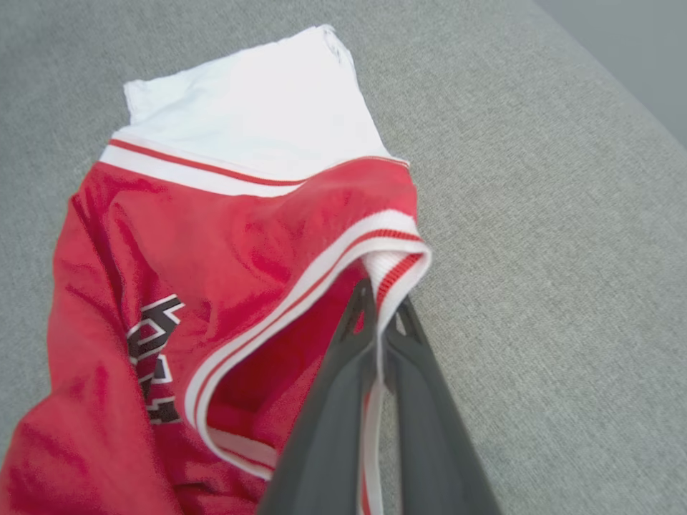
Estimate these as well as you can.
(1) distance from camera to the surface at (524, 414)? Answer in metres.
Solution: 0.161 m
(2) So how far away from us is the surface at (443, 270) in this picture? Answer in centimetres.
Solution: 18.0 cm
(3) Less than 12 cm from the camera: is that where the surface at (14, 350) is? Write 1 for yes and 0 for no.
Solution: 0
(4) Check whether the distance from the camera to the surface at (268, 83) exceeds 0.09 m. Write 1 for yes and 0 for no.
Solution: 1
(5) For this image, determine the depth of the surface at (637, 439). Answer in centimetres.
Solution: 15.7 cm
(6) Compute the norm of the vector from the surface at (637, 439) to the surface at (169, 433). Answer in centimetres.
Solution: 22.1 cm
